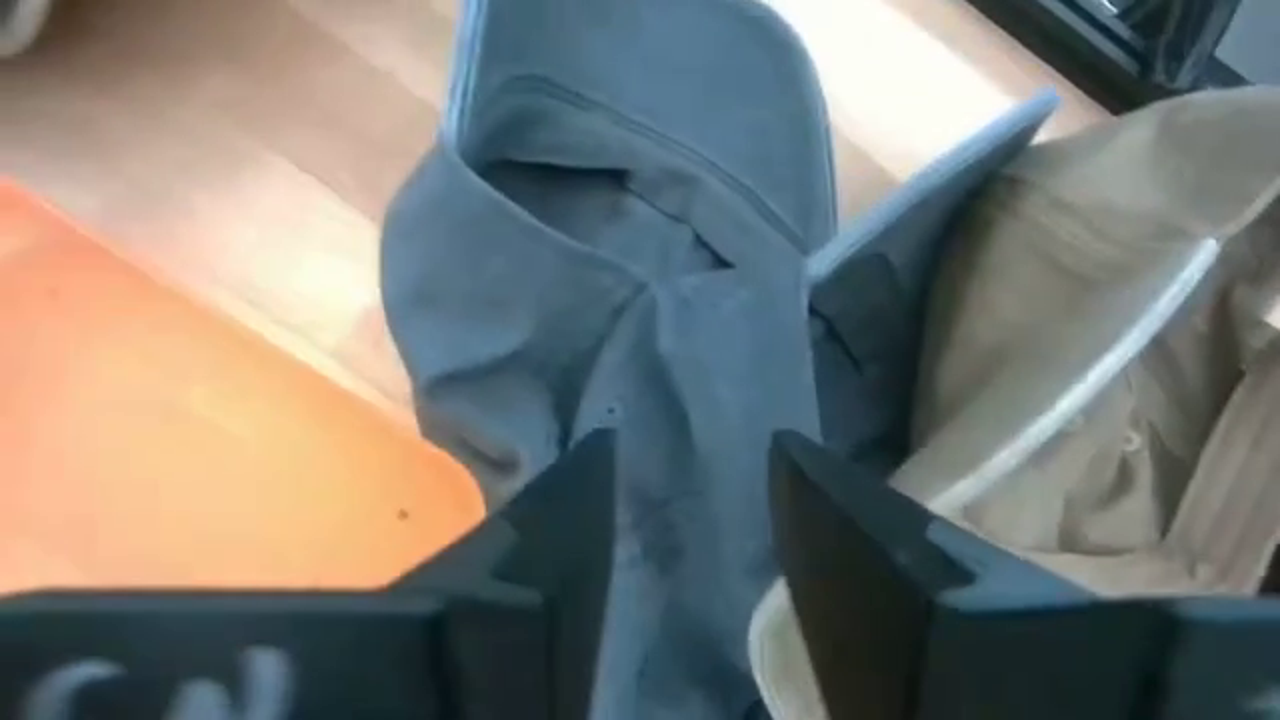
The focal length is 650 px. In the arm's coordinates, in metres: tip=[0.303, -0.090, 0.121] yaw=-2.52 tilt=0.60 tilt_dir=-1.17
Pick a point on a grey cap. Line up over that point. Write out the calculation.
Grey cap: pixel (641, 301)
Where the gripper would land: (633, 483)
Offset right in the image ≈ 0.001 m
Offset up in the image ≈ 0.049 m
Image right, in the arm's axes = (cos(yaw), sin(yaw)) = (cos(-2.52), sin(-2.52)) = (-0.813, -0.582)
Image up, in the arm's axes = (-sin(yaw), cos(yaw)) = (0.582, -0.813)
Move = offset right * image right + offset up * image up = 0.001 * (-0.813, -0.582) + 0.049 * (0.582, -0.813) = (0.028, -0.040) m
New position = tip + move = (0.303, -0.090) + (0.028, -0.040) = (0.331, -0.130) m
Length of the move = sqrt(0.028^2 + (-0.040)^2) = 0.049 m
Lined up to begin with (within 0.02 m)? 0.049 >= 0.02, so no
